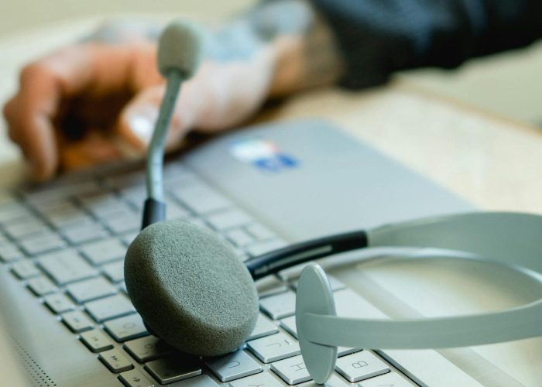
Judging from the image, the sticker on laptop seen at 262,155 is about 0.037m long.
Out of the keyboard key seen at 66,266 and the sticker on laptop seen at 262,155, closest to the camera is the keyboard key.
